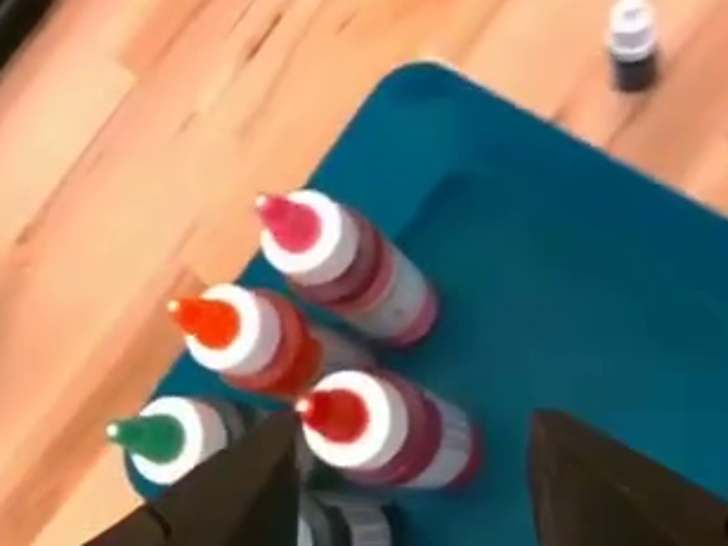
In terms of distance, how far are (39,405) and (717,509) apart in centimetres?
36.8

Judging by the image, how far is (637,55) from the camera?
0.292m

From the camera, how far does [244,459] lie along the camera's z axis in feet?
0.284

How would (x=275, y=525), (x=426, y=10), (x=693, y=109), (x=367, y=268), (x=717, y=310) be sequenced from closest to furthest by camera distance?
(x=275, y=525) → (x=367, y=268) → (x=717, y=310) → (x=693, y=109) → (x=426, y=10)

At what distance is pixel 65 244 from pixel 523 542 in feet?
0.903

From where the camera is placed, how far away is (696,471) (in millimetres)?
267

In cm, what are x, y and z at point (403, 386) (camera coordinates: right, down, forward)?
(1.1, 3.4, 22.6)

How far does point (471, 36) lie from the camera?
35.0cm

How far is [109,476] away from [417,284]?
17.8cm

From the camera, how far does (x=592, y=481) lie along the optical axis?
0.266 ft

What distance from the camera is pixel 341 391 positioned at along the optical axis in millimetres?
212

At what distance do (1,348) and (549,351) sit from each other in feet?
0.930

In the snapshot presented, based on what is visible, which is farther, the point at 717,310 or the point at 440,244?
the point at 440,244

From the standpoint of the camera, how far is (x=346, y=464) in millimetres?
209

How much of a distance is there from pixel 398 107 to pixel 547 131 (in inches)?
2.33

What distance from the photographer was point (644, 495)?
3.00 inches

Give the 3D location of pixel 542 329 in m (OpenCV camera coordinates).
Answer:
(0.070, 0.023, 0.301)

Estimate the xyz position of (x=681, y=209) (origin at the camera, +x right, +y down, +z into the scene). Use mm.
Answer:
(97, -19, 237)

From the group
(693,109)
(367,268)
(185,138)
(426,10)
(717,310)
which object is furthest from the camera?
(185,138)

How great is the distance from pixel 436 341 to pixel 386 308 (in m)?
0.049

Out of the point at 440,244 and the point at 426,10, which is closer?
the point at 440,244

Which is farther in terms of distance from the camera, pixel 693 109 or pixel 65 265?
pixel 65 265

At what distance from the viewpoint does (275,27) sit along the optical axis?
39.3 cm
